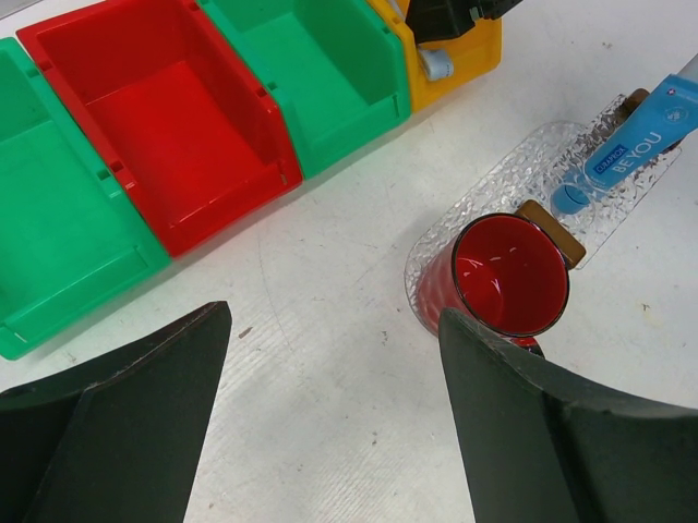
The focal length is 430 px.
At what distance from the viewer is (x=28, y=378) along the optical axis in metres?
0.303

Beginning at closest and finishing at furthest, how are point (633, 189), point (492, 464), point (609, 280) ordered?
point (492, 464), point (609, 280), point (633, 189)

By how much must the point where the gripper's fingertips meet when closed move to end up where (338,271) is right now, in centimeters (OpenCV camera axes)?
(-0.2, -1.2, 21.6)

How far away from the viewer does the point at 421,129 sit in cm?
42.1

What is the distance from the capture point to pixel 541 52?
1.572 feet

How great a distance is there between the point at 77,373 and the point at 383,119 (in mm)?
338

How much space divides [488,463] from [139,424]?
7.7cm

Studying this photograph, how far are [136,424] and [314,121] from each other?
13.92 inches

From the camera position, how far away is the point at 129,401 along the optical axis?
0.084m

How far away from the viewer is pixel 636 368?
389mm

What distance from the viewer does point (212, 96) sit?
14.97 inches

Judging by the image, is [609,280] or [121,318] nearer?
[121,318]

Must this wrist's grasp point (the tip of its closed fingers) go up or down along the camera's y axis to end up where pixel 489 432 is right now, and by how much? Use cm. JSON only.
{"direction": "down", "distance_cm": 2.1}

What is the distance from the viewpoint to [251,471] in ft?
1.022

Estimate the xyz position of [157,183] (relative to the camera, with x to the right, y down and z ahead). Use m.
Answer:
(-0.157, -0.069, 0.354)

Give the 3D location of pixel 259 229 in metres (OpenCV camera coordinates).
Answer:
(-0.074, -0.031, 0.364)

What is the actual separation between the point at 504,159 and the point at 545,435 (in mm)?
402

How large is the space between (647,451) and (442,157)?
39.3 cm

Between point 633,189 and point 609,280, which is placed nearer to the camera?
point 609,280

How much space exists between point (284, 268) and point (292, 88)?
0.176m

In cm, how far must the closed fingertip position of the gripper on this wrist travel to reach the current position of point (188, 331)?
5.1

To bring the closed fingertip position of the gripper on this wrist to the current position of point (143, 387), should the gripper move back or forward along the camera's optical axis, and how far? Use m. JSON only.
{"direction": "back", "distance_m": 0.060}

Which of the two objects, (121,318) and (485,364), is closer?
(485,364)

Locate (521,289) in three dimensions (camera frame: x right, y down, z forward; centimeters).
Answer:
(14.0, 1.8, 34.1)

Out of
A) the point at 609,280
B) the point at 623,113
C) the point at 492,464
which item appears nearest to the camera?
the point at 492,464

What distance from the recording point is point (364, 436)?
33.2cm

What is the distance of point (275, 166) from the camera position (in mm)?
333
